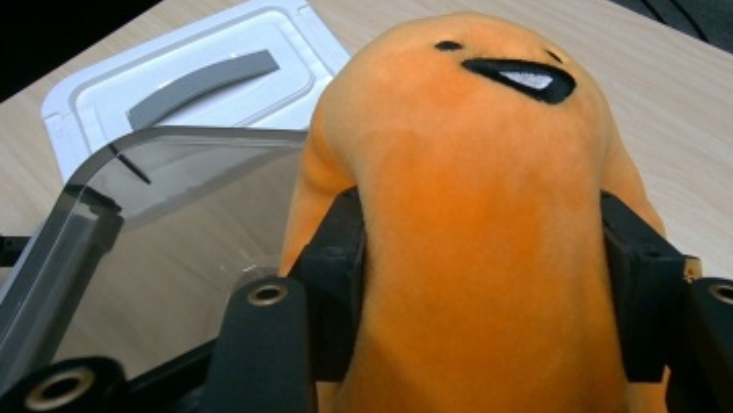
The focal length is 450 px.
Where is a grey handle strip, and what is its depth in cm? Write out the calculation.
Location: (237, 68)
Endpoints: (128, 117), (270, 54)
Size in the image = √((270 - 128)² + (117 - 54)²) = 155 px
Actual size ≈ 12.4 cm
Depth = focal length · actual size / size in the image = 450 · 12.4 / 155 = 36.0 cm
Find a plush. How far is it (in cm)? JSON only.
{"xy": [463, 126], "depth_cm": 8.1}
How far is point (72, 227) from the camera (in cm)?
18.8
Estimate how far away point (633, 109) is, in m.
0.371
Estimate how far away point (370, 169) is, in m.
0.085
